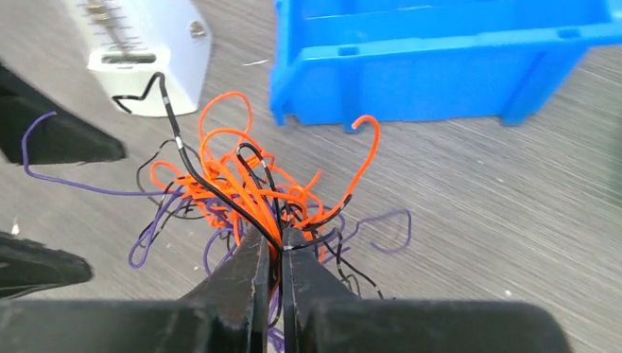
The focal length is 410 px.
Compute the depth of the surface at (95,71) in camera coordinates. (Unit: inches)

14.3 inches

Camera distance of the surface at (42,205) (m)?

0.387 meters

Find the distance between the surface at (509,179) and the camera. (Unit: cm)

34.5 centimeters

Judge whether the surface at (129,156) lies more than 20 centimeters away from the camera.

yep

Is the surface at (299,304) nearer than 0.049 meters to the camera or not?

nope

